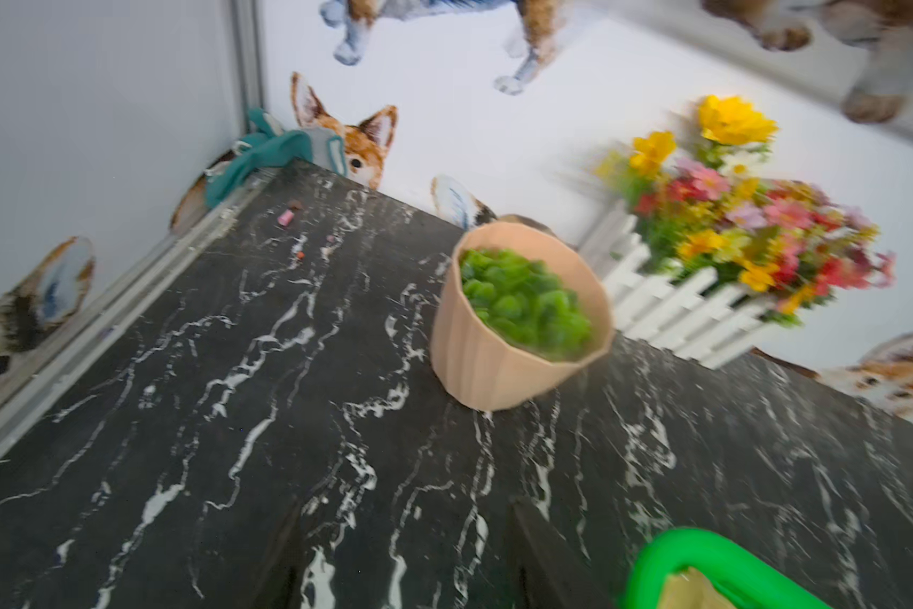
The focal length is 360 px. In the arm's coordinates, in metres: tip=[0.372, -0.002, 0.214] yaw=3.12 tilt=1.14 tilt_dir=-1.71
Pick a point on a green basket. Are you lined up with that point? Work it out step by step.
Green basket: at (781, 608)
Where the gripper would land, going straight down: (337, 575)
Error right in the image ≈ 0.260 m
Error up in the image ≈ -0.017 m
Image right, in the arm's axes = (cos(yaw), sin(yaw)) = (cos(3.12), sin(3.12)) = (-1.000, 0.022)
Image up, in the arm's axes = (-sin(yaw), cos(yaw)) = (-0.022, -1.000)
Move = error right × image right + error up × image up = 0.260 × (-1.000, 0.022) + (-0.017) × (-0.022, -1.000) = (-0.260, 0.023) m
Goal = tip + move = (0.372, -0.002) + (-0.260, 0.023) = (0.112, 0.021) m
Length of the move = √((-0.260)² + 0.023²) = 0.261 m
Lined up (within 0.02 m)? 0.261 ≥ 0.02, so no
